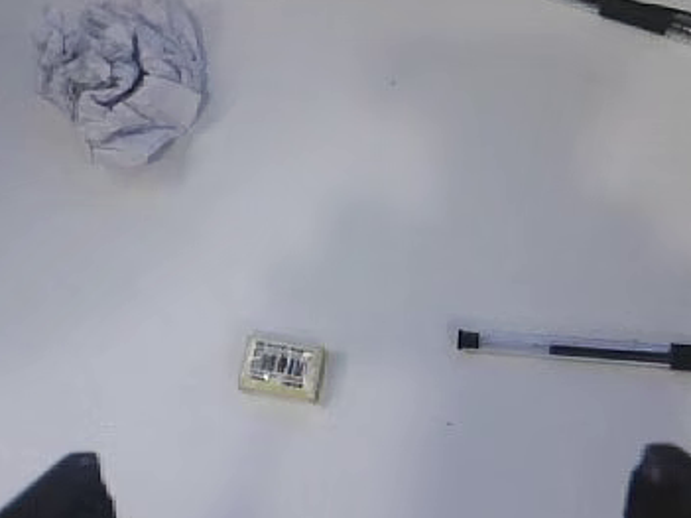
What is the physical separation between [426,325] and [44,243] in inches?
6.70

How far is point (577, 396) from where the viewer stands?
37.7 cm

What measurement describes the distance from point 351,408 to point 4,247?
6.65 inches

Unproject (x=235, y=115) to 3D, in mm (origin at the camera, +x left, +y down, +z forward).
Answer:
(49, -64, 432)

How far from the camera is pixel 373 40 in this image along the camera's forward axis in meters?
0.436

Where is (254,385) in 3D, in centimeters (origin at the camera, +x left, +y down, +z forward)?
(3.6, 5.0, 38.2)

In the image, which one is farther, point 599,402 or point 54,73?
point 54,73

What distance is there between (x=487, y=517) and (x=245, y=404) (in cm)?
10.6

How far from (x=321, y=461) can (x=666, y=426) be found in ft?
0.441

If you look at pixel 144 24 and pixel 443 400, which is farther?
pixel 144 24

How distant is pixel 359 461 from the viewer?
37.9cm

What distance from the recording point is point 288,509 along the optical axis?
37.7 centimetres

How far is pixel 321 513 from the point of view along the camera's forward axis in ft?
1.231

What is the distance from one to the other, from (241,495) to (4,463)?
0.099 metres

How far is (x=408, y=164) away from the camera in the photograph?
0.416 m

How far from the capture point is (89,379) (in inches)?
15.88

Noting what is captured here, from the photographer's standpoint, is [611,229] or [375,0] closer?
[611,229]

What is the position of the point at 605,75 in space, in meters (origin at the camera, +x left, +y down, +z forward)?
(-0.113, -0.079, 0.418)

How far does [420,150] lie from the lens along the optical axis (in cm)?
41.7

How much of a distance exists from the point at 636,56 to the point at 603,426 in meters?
0.162

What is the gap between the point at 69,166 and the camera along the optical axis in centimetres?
43.4
